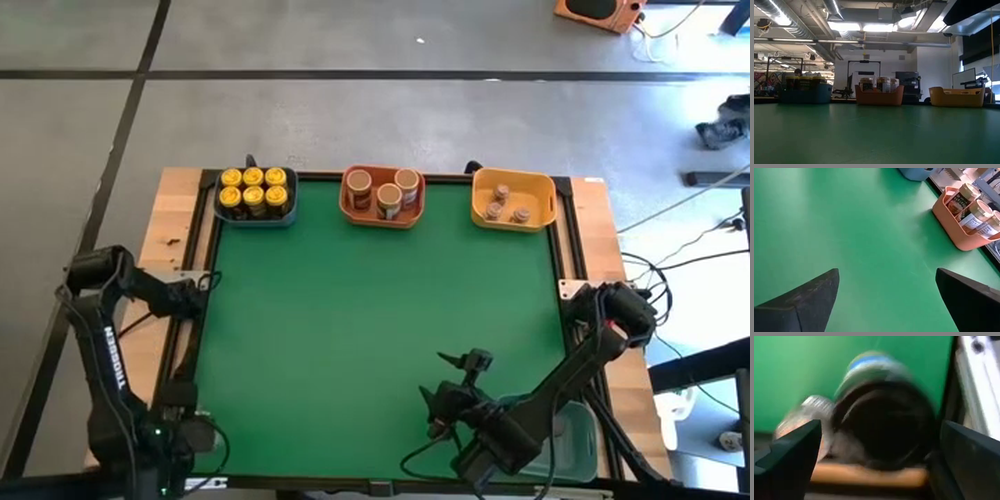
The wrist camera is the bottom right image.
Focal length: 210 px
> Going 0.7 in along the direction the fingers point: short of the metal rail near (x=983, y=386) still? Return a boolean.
True
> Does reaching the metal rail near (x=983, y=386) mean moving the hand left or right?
Right.
